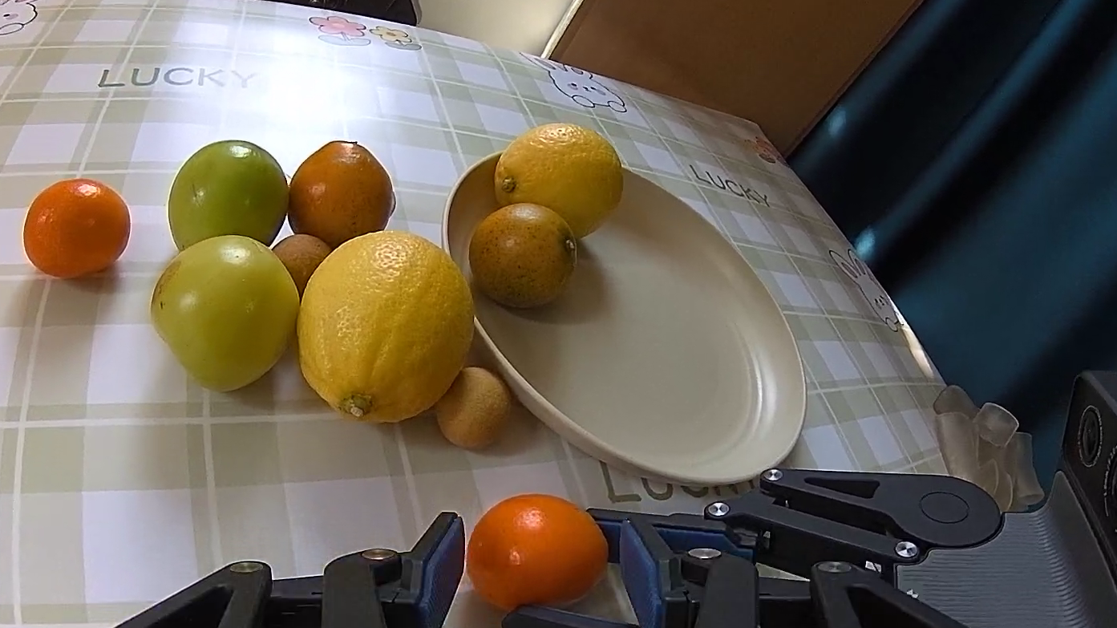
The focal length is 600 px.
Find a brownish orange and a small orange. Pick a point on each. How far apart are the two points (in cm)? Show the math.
Brownish orange: at (522, 253), depth ≈ 22.3 cm
Small orange: at (537, 551), depth ≈ 15.1 cm
Difference across the image ≈ 9.3 cm
Depth difference = 22.3 - 15.1 = 7.2 cm
Total distance = √(difference across the image² + depth difference²) = √(9.3² + 7.2²) = 11.8 cm
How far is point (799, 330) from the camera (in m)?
0.368
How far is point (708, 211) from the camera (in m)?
0.405
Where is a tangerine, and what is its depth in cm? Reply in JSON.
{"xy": [77, 228], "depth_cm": 14.9}
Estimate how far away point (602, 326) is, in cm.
27.2
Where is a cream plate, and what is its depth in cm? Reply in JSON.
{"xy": [672, 358], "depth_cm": 28.2}
